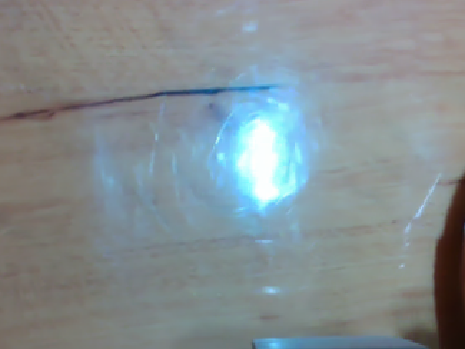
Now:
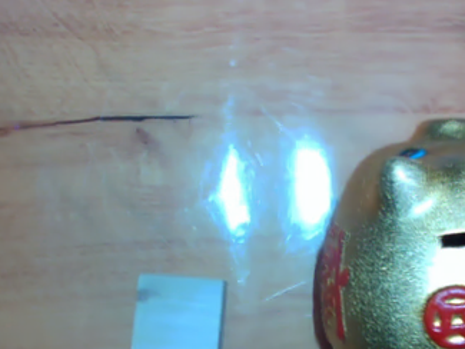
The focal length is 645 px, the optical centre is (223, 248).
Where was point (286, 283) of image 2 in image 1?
[400, 281]
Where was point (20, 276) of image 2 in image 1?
[82, 287]
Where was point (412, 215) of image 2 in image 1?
out of view
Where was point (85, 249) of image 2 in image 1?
[157, 251]
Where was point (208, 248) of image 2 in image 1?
[304, 242]
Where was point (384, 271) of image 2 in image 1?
out of view
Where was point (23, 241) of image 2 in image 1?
[83, 244]
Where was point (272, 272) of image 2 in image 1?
[381, 268]
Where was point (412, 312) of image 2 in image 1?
out of view
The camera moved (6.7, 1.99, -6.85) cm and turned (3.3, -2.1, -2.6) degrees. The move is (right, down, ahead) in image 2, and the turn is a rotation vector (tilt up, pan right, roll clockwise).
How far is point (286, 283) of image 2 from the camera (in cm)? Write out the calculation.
Same point in image 1: (400, 281)
Lens distortion: small
With the camera's turn undone = (400, 281) rotated by (-3.3, 2.1, 2.6) degrees = (424, 328)
Parallax in x = 424 − 286 = 138 px
Pixels from centre = 424 − 223 = 201 px
Depth = (focal length × move right − pixels from centre × move ahead) / parallax = (645 × 6.7 − 201 × (-6.85)) / 138 = (4321.5 − (-1376.85)) / 138 = 5698.35 / 138 = 41.3 cm
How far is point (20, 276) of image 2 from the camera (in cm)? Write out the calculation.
Same point in image 1: (82, 287)
Lens distortion: small
With the camera's turn undone = (82, 287) rotated by (-3.3, 2.1, 2.6) degrees = (104, 318)
Parallax in x = 104 − 20 = 84 px
Pixels from centre = 104 − 223 = -119 px
Depth = (focal length × move right − pixels from centre × move ahead) / parallax = (645 × 6.7 − (-119) × (-6.85)) / 84 = (4321.5 − 815.15) / 84 = 3506.35 / 84 = 41.7 cm
